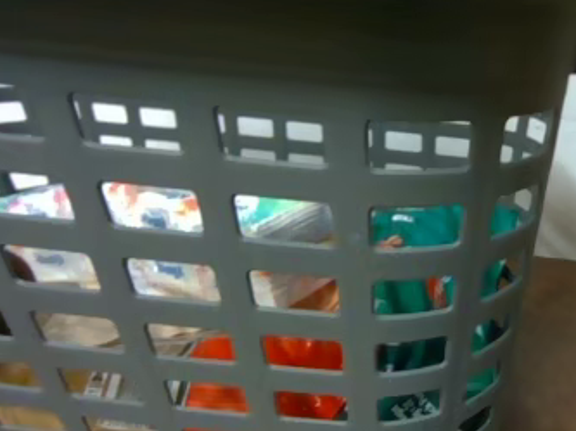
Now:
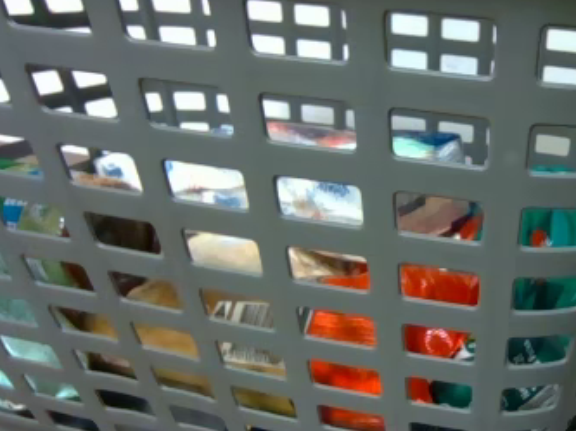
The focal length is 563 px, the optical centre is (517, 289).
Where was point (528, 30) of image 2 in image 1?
[355, 125]
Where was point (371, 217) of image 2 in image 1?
[227, 294]
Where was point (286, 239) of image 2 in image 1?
[143, 317]
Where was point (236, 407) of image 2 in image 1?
out of view
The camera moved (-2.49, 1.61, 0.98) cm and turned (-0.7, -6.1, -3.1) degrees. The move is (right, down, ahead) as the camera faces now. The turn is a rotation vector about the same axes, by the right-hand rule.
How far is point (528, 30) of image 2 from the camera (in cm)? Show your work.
In image 1: (355, 125)
Lens distortion: small
Corrected for the turn = (355, 125) rotated by (0.7, 6.1, 3.1) degrees = (427, 115)
Shift in x = 427 - 528 = -101 px
Pixels from centre = 427 - 517 = -90 px
Depth = (focal length · move right - pixels from centre · move ahead) / shift = (563 · (-2.49) - (-90) · 0.98) / (-101) = (-1401.87 - (-88.2)) / (-101) = -1313.67 / (-101) = 13.0 cm
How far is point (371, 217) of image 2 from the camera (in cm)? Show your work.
In image 1: (227, 294)
Lens distortion: small
Corrected for the turn = (227, 294) rotated by (0.7, 6.1, 3.1) degrees = (299, 274)
Shift in x = 299 - 371 = -72 px
Pixels from centre = 299 - 517 = -218 px
Depth = (focal length · move right - pixels from centre · move ahead) / shift = (563 · (-2.49) - (-218) · 0.98) / (-72) = (-1401.87 - (-213.64)) / (-72) = -1188.23 / (-72) = 16.5 cm
